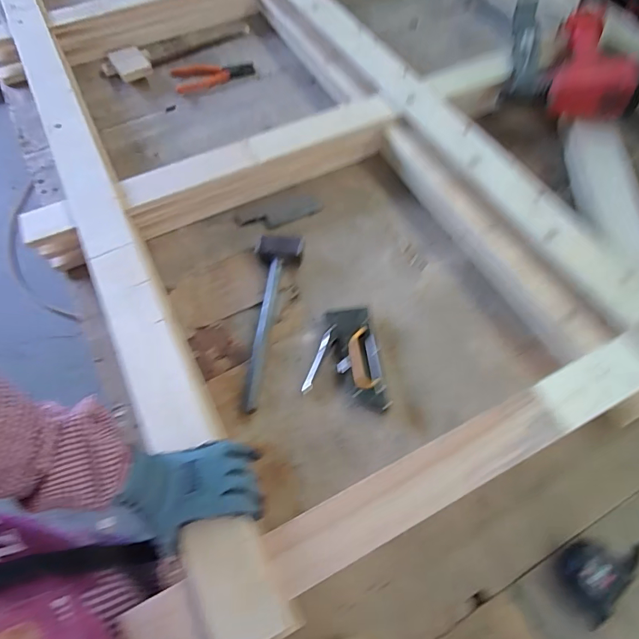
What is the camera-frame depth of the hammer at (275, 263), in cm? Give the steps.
Edge pixels: (270, 234), (252, 414)
Actual size across the view ≈ 29.1 cm
Apparent size = sqrt((270 - 252)^2 + (414 - 234)^2) = 181 px
Focal length ≈ 410 px
Depth = focal length * actual size / apparent size = 410 * 29.1 / 181 = 65.9 cm
